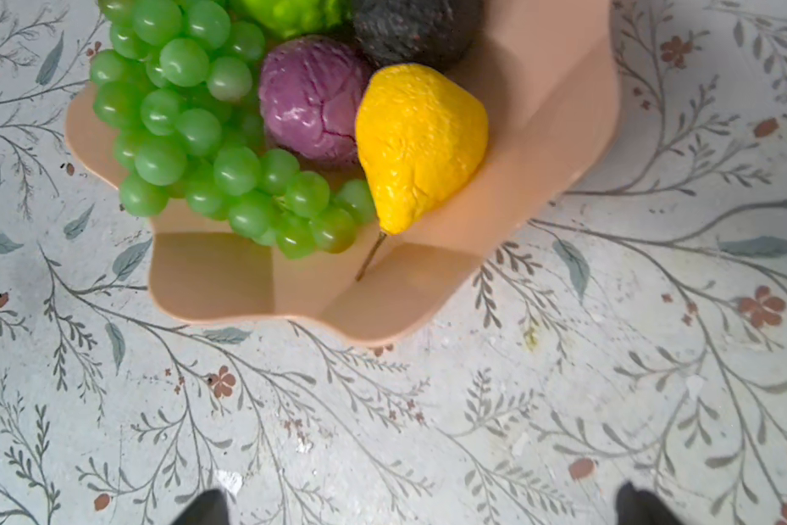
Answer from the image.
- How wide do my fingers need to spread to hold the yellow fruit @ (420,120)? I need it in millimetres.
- About 51 mm.
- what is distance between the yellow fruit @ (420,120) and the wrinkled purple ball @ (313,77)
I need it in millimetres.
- About 54 mm.
